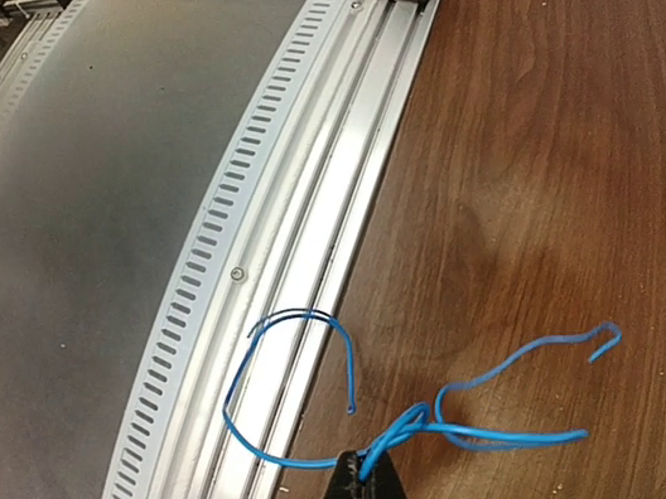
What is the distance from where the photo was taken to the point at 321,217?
310 mm

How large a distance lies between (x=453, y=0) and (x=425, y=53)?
0.08 meters

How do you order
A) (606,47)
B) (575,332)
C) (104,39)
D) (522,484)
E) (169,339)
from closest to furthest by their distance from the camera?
(522,484) < (575,332) < (169,339) < (606,47) < (104,39)

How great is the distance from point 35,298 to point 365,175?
1.031 ft

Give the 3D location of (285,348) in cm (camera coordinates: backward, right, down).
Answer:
(-28.7, -3.3, 6.7)

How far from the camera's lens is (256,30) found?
374 millimetres

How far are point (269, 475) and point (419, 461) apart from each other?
0.333 feet

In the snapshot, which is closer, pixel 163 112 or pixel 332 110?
pixel 332 110

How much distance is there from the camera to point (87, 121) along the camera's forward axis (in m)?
0.38

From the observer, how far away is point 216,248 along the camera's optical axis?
0.31m

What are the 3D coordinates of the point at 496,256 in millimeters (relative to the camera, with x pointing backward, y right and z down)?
(-284, 114, 5)

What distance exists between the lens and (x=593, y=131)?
0.983ft

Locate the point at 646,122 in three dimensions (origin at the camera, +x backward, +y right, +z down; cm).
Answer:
(-29.5, 27.5, -11.2)

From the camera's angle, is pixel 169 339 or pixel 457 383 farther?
pixel 169 339

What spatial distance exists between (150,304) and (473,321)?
0.779ft

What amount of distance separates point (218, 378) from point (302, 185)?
154mm

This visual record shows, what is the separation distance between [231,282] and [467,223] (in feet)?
0.57

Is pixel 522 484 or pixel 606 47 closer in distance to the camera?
pixel 522 484

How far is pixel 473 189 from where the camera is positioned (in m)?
0.30

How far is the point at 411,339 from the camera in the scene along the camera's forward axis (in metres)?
0.28

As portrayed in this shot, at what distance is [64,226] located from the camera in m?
0.34

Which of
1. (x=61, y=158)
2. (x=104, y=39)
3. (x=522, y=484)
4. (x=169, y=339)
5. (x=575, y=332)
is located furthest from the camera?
(x=104, y=39)

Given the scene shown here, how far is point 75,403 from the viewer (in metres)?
0.29
